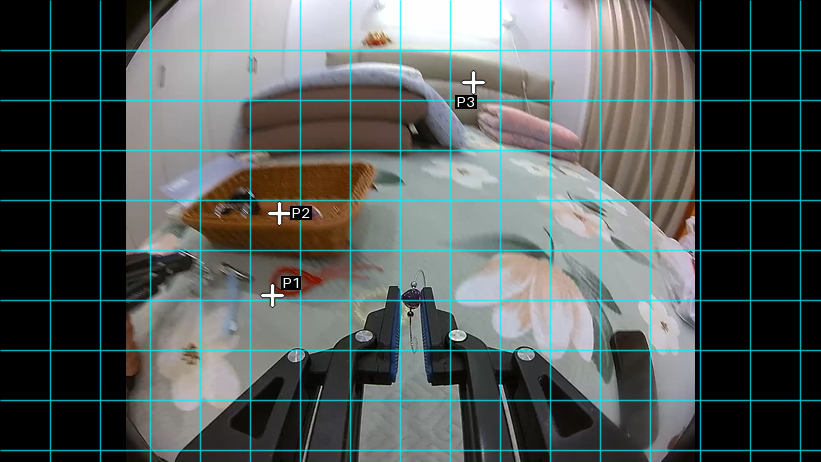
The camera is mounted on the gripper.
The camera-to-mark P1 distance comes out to 19.1 cm.
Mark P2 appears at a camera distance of 30.2 cm.
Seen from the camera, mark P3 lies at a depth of 137.2 cm.
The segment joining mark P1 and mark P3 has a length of 180.3 cm.
